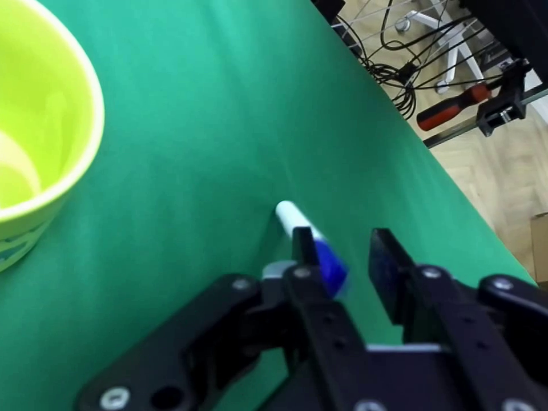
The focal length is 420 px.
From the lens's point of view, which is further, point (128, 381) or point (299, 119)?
point (299, 119)

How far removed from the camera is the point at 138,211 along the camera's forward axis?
0.234 m

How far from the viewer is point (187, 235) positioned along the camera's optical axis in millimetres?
248

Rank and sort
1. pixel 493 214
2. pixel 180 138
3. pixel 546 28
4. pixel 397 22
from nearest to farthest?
pixel 180 138 < pixel 546 28 < pixel 397 22 < pixel 493 214

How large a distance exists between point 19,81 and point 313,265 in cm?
13.2

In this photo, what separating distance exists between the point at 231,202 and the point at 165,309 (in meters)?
0.081

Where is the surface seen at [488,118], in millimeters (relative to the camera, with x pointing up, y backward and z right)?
(92, -446, 227)

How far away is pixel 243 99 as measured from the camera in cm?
31.1

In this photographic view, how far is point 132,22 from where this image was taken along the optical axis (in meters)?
0.274

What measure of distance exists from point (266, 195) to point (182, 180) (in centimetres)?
6.4

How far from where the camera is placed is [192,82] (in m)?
0.287

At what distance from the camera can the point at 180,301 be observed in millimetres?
232

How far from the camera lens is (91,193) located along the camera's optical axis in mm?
221

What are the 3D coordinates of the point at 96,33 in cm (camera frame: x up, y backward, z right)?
(10.4, -25.4, -10.8)

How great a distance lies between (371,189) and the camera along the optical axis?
0.370 meters

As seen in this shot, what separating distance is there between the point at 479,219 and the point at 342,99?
22.4cm

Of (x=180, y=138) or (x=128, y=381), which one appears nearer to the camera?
(x=128, y=381)
